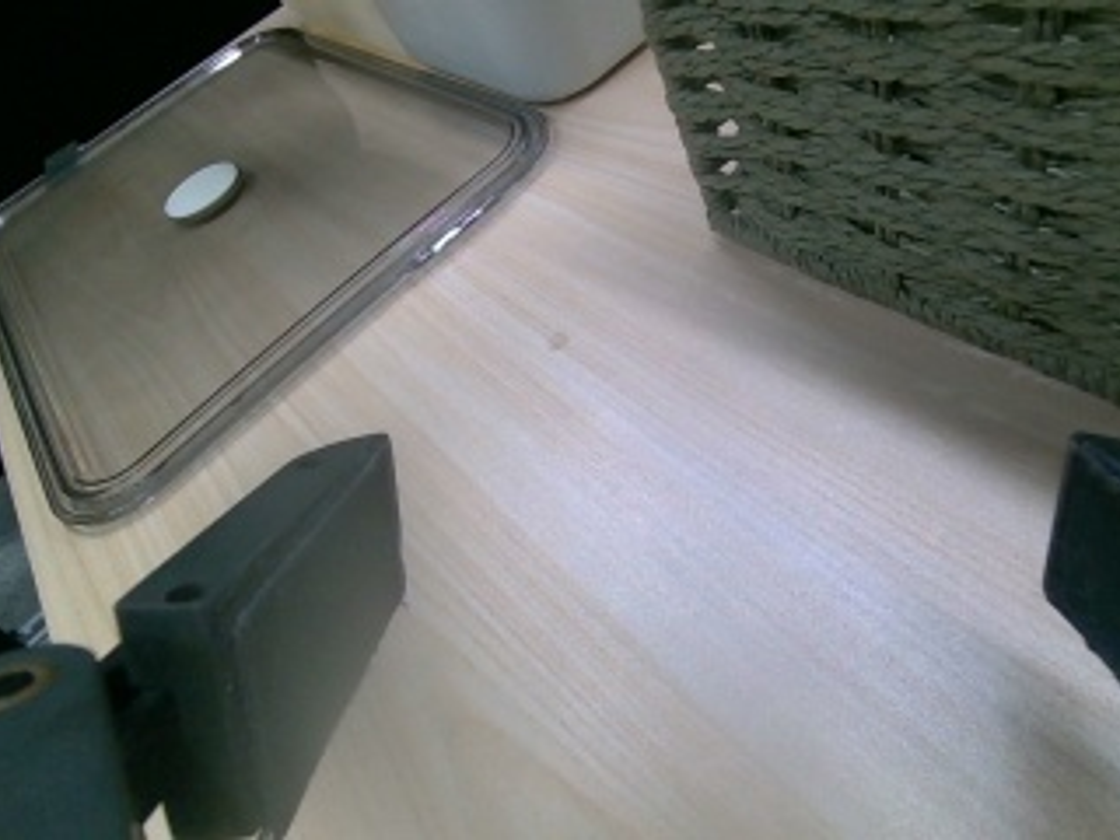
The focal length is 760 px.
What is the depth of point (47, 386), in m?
0.280
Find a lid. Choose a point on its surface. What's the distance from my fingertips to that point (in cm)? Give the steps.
Where the fingertips would meet: pixel (713, 461), depth ≈ 11.2 cm
Lid: pixel (218, 232), depth ≈ 31.1 cm
Ahead = object depth - fingertip depth = 31.1 - 11.2 = 19.9 cm
Right of the fingertips ≈ -18.7 cm
Down from the fingertips ≈ -8.2 cm
Straight-line distance = sqrt(ahead^2 + right^2 + down^2) = sqrt(19.9^2 + (-18.7)^2 + (-8.2)^2) = 28.5 cm
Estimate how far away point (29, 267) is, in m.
0.352
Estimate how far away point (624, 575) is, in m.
0.158
